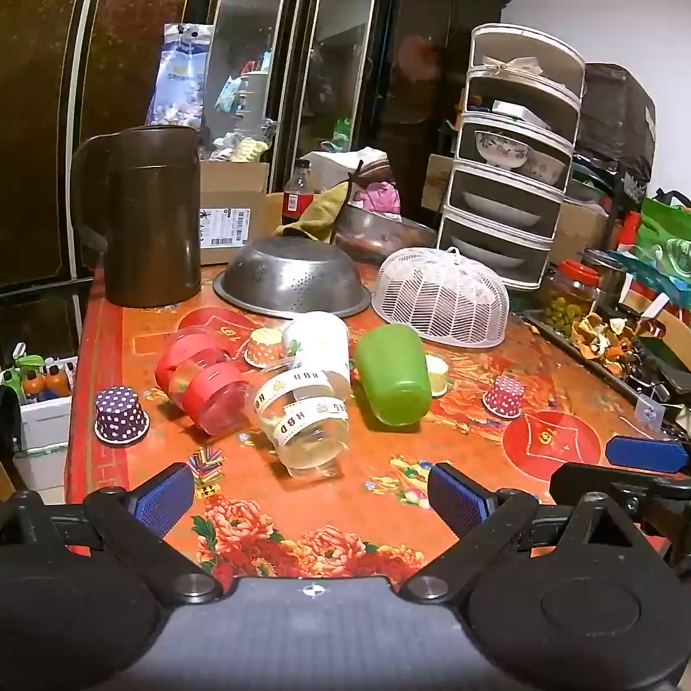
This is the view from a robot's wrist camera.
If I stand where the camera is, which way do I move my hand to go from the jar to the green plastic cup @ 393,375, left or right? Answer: left
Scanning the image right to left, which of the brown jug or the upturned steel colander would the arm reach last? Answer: the brown jug
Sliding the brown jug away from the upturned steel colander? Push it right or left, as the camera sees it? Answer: left
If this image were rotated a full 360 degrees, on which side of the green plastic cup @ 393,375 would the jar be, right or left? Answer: right
